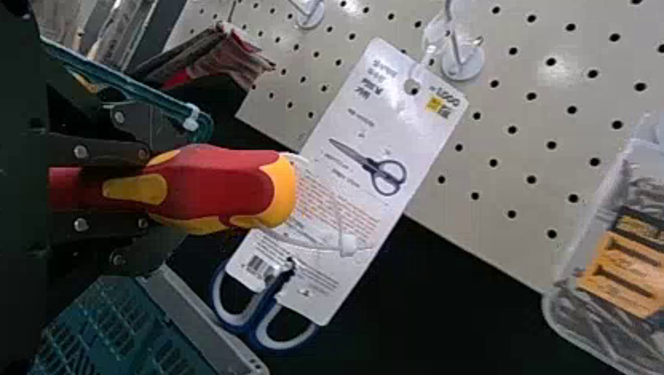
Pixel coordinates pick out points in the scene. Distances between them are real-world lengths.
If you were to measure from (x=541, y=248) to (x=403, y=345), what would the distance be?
0.451 ft

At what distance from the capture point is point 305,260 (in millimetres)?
213

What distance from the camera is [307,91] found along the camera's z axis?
1.161 feet

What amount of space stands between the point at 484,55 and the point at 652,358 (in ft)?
0.74

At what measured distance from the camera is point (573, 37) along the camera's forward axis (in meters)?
0.25

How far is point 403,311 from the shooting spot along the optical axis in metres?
0.30

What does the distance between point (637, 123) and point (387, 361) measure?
0.854ft

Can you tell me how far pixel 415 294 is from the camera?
0.29m

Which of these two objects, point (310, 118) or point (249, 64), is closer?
point (249, 64)

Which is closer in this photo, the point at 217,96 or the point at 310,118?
the point at 217,96

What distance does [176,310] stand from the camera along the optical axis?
0.23 metres

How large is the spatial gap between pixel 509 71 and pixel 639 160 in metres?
0.14

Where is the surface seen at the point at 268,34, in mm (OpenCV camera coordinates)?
(-71, -173, 390)

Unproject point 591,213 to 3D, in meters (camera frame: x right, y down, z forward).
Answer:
(0.125, 0.012, 0.163)

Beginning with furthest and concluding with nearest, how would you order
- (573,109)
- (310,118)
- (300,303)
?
(310,118)
(573,109)
(300,303)

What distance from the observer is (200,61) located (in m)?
0.28

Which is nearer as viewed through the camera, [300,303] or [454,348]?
[300,303]

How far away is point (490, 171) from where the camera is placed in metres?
0.27

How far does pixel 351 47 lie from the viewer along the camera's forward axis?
0.34 meters

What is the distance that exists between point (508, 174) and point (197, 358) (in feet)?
0.83

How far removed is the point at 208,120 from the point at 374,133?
0.398 feet

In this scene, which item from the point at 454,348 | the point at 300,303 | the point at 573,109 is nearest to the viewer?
the point at 300,303

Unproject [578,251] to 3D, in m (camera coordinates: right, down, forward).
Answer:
(0.116, 0.030, 0.160)
